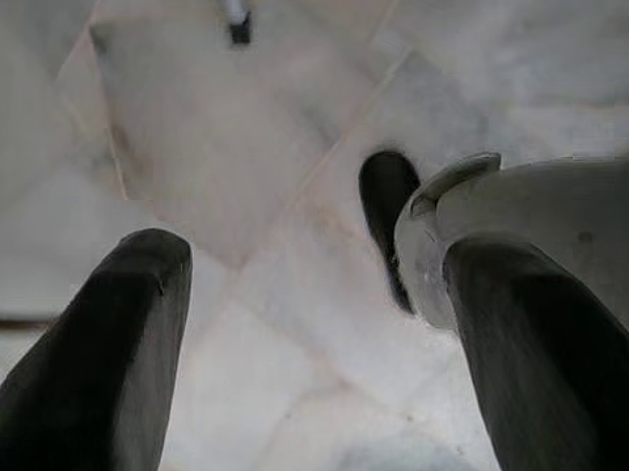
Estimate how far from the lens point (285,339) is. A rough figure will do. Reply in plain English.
The depth at point (285,339) is 26 inches.
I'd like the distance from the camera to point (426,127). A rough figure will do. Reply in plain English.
From where the picture was taken, point (426,127) is about 24 inches away.
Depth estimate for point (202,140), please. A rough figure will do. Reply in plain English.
Point (202,140) is at a depth of 24 inches.
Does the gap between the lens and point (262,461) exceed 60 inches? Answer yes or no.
no
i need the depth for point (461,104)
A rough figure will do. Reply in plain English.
Point (461,104) appears at a camera distance of 24 inches.
